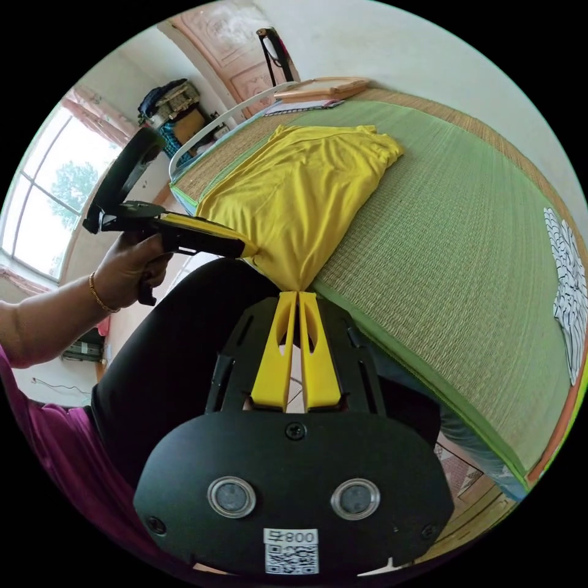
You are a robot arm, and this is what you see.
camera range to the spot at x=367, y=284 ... 202 millimetres.
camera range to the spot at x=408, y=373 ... 162 millimetres.
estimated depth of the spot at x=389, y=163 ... 240 millimetres.
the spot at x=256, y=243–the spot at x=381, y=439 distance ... 252 millimetres.
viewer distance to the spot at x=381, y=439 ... 40 millimetres.
